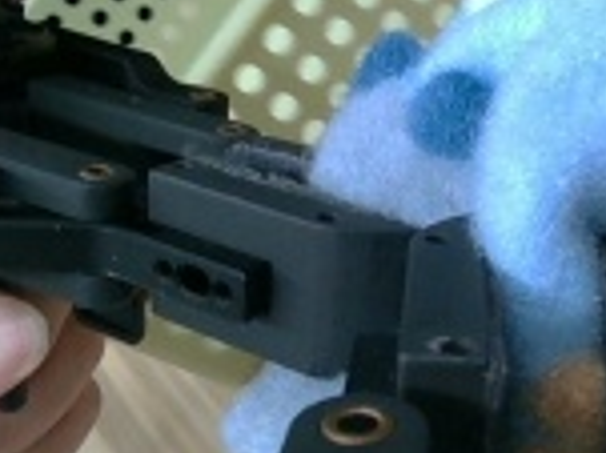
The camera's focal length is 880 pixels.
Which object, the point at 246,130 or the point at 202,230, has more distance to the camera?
The point at 246,130.
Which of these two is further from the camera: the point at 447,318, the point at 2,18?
The point at 2,18.
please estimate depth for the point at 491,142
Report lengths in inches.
Approximately 3.6 in.
